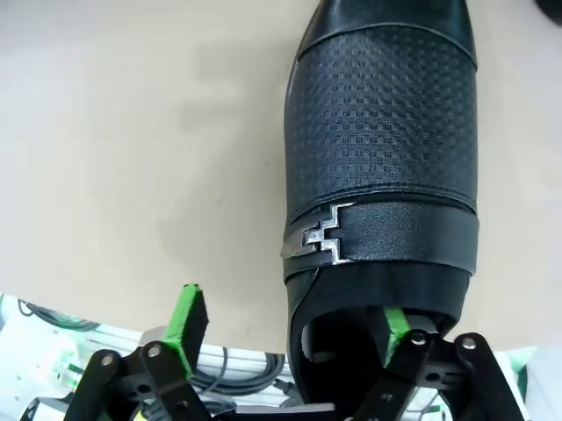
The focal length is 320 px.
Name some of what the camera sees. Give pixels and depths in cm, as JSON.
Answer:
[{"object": "black leather shoe", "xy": [382, 132], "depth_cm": 11.6}]

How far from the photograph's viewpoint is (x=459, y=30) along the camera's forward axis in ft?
0.38

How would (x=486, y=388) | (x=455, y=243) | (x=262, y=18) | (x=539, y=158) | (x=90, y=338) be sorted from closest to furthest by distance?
(x=486, y=388)
(x=455, y=243)
(x=262, y=18)
(x=539, y=158)
(x=90, y=338)

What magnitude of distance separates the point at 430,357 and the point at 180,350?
0.274ft

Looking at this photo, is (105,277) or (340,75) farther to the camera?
(105,277)

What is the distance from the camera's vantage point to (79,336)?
44.5 cm

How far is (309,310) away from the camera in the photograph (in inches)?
4.37

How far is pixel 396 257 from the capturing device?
104 mm

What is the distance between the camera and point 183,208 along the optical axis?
196mm

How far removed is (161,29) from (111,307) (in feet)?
0.71

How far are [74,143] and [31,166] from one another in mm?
51

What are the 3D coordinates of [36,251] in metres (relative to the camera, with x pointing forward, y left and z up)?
(0.216, 0.212, -0.028)

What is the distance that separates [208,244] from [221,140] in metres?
0.07

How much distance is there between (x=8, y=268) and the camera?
0.747 feet

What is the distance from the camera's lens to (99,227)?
203 mm

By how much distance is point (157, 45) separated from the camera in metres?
0.15

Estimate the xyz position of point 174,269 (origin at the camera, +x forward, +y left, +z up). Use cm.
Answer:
(21.5, 7.7, -3.6)

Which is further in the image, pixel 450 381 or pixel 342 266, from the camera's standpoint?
pixel 342 266
